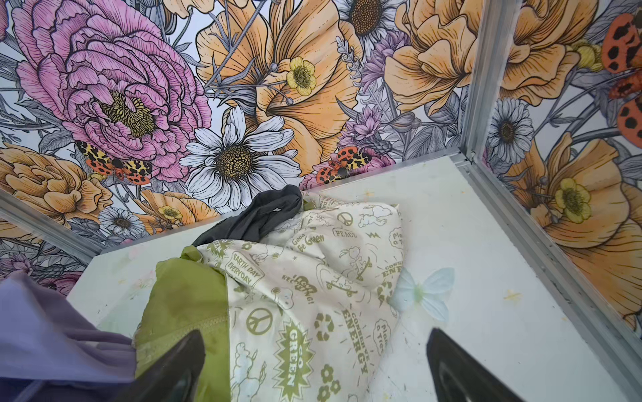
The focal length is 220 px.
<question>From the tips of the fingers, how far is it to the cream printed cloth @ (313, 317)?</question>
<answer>The cream printed cloth lies roughly 192mm from the fingertips.</answer>
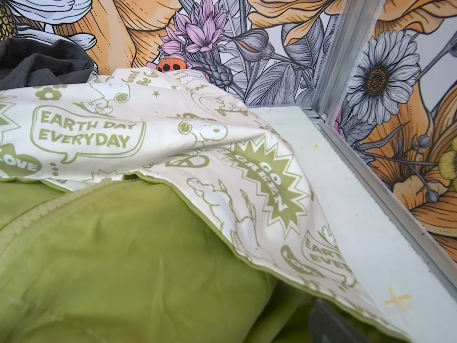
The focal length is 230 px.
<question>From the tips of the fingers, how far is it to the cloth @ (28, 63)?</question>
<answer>The cloth @ (28, 63) lies roughly 279mm from the fingertips.</answer>
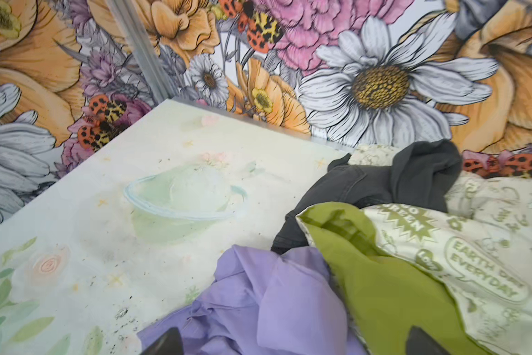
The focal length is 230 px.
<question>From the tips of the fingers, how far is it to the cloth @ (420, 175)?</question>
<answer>The cloth @ (420, 175) lies roughly 304mm from the fingertips.</answer>
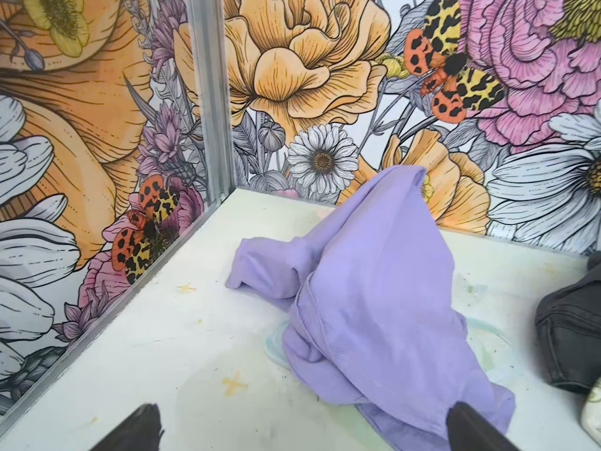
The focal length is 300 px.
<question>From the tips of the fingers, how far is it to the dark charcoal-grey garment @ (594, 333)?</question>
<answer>The dark charcoal-grey garment lies roughly 349mm from the fingertips.</answer>
